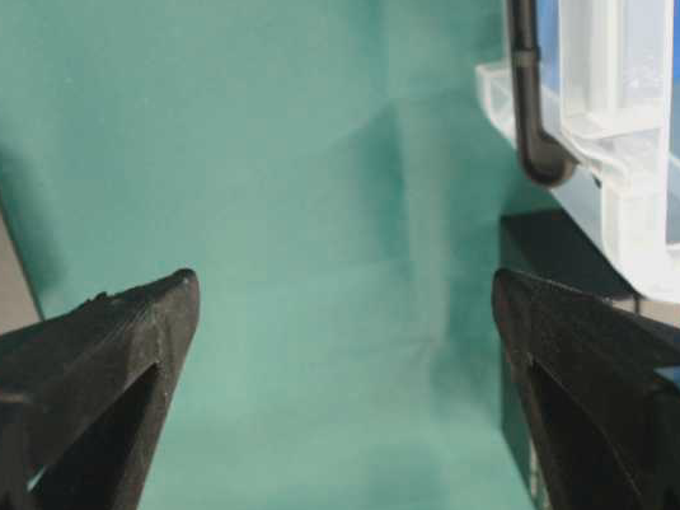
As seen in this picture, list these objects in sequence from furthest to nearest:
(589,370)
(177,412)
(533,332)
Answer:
(177,412) → (533,332) → (589,370)

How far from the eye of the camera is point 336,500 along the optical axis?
1.580ft

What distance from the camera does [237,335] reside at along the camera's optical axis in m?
0.420

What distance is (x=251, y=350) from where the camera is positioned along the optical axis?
42.6 cm

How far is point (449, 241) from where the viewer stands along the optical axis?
41.3cm

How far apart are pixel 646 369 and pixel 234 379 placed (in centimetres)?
34.8

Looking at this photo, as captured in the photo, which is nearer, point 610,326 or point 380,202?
point 610,326

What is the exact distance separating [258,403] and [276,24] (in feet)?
0.666

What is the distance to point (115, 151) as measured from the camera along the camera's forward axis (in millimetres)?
368

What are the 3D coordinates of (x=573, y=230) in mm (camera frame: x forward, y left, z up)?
(394, -114, 12)

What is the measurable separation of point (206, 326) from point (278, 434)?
0.269 feet

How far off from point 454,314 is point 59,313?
203 mm

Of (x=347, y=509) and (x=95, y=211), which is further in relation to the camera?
(x=347, y=509)

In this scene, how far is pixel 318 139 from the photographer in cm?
37.8

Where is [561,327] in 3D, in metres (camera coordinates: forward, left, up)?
(0.122, -0.033, -0.011)

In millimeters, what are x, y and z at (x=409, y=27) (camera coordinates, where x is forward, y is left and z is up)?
(361, -31, 101)

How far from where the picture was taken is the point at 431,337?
0.438m

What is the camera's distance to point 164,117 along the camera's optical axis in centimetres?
36.4

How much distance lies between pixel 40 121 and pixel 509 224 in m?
0.228

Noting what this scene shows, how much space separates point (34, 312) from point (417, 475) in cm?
23.8

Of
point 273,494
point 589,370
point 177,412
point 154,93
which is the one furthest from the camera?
point 273,494

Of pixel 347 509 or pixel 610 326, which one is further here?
pixel 347 509

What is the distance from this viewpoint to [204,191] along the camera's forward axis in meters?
0.382
